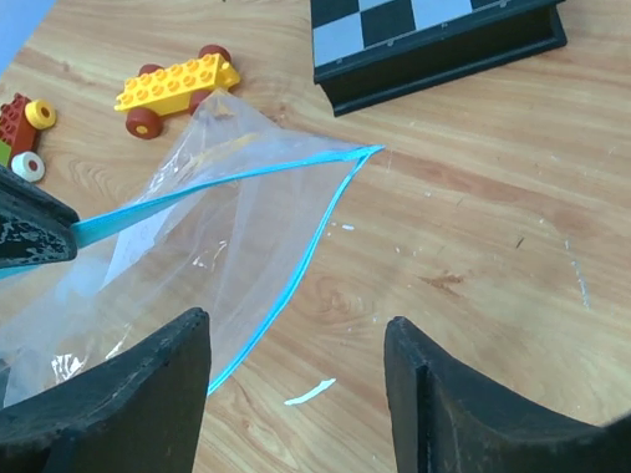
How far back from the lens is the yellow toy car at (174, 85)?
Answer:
Close to 43.3 centimetres.
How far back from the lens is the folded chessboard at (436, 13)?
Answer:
Close to 34.4 centimetres.
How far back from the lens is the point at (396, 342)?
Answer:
Close to 12.0 centimetres.
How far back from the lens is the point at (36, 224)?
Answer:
Close to 15.8 centimetres.
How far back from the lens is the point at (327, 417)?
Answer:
Close to 29.7 centimetres.
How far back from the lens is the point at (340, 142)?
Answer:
Close to 37.7 centimetres.
